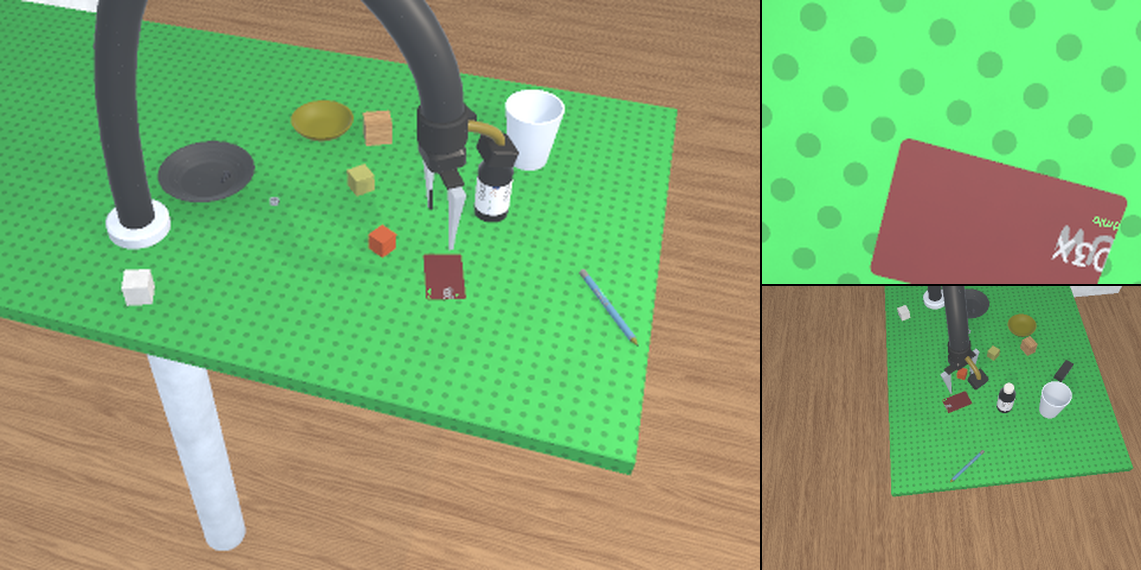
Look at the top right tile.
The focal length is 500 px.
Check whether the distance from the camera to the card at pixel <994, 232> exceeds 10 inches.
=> no
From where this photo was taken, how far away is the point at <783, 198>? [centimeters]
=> ~18.2 centimeters
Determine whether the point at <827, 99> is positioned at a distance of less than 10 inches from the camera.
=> yes
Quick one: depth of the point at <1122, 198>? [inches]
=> ~7.2 inches
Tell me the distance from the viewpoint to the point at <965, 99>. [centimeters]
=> ~17.7 centimeters
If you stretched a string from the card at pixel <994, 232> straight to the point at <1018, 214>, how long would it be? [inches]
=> ~0.5 inches
